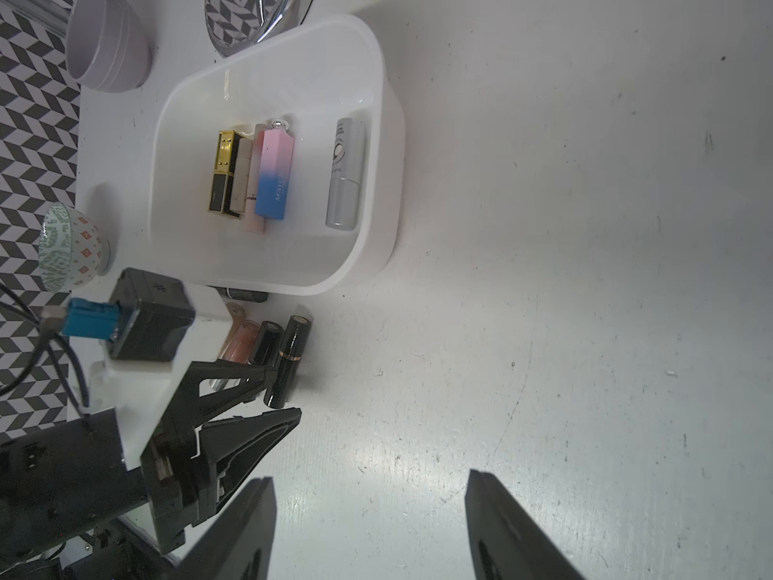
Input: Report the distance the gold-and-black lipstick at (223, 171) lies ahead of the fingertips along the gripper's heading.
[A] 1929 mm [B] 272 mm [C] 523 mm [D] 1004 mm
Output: [B] 272 mm
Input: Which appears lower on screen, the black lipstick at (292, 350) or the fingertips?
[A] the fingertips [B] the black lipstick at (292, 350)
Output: [A] the fingertips
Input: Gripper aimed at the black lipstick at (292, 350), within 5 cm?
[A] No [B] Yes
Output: [A] No
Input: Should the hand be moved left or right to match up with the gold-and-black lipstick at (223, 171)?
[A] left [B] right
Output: [A] left
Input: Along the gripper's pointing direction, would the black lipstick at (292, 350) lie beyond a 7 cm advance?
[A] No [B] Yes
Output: [B] Yes
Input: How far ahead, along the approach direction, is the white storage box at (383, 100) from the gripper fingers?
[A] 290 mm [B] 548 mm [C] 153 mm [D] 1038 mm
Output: [C] 153 mm
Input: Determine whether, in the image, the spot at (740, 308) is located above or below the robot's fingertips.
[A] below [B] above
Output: [B] above
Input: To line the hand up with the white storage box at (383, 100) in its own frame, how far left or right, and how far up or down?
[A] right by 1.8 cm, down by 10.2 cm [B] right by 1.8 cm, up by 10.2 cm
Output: [B] right by 1.8 cm, up by 10.2 cm
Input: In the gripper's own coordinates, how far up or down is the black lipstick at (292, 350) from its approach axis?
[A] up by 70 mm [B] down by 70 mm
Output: [B] down by 70 mm
